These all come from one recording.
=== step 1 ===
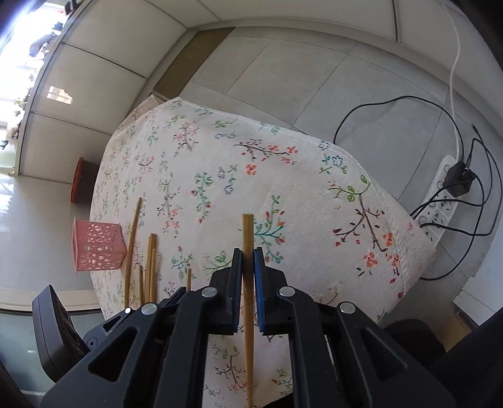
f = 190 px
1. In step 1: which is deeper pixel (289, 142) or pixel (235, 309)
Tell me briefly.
Farther: pixel (289, 142)
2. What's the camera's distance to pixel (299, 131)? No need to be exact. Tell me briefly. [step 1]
Around 425 millimeters.
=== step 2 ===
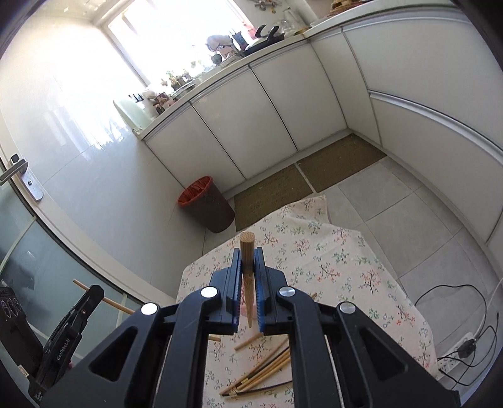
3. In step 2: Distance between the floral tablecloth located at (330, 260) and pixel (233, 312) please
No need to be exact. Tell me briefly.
It comes to 416 millimeters.
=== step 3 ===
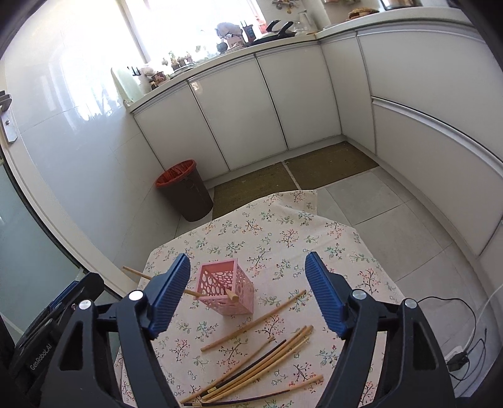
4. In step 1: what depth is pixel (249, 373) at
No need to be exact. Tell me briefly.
About 119 millimeters.
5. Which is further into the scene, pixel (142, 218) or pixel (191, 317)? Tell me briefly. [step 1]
The more distant is pixel (142, 218).
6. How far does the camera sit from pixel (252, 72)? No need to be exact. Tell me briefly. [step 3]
That's 874 millimeters.
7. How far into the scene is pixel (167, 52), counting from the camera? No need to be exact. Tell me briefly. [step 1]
793 millimeters, roughly.
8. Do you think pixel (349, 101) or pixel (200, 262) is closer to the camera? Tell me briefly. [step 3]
Pixel (200, 262) is nearer.
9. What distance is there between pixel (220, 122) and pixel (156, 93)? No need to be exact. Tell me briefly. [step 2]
About 836 millimeters, straight-line.
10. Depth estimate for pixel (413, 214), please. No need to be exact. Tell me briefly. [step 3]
The camera is 589 millimeters from pixel (413, 214).
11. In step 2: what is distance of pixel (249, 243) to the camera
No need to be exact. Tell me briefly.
Estimated at 107 millimeters.
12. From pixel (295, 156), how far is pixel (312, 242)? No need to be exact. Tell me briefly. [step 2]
Approximately 881 millimeters.
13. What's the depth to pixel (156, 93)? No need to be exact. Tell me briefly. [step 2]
1323 millimeters.
